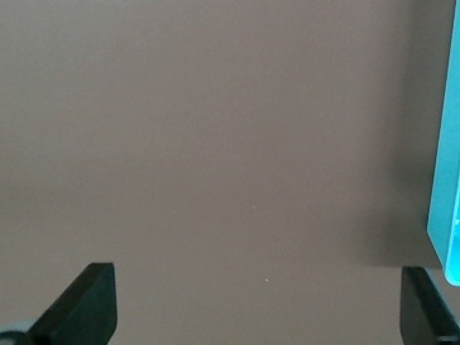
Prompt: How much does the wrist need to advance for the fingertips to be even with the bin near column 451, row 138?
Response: Roughly 36.6cm.

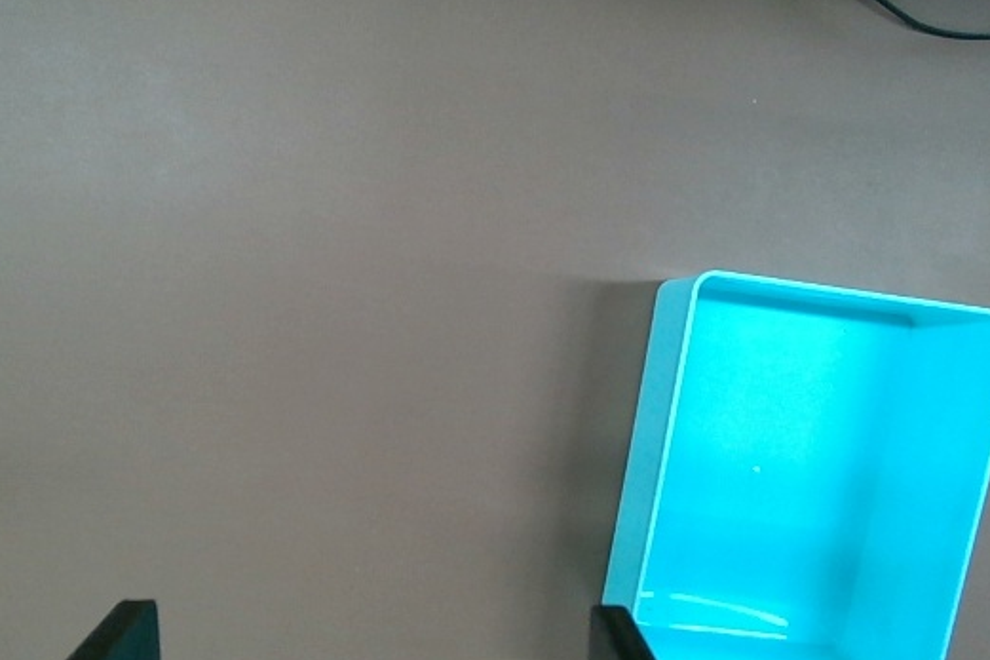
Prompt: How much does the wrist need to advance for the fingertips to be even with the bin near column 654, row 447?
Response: Roughly 38.3cm.

